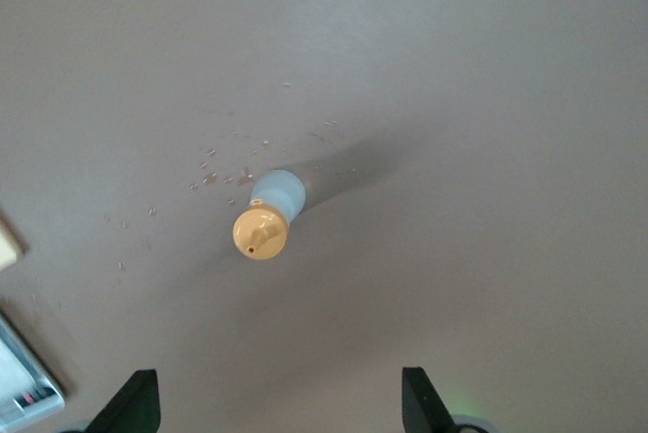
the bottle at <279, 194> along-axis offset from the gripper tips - 0.310 meters
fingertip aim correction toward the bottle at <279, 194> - Left 0.020 meters and up 0.057 meters
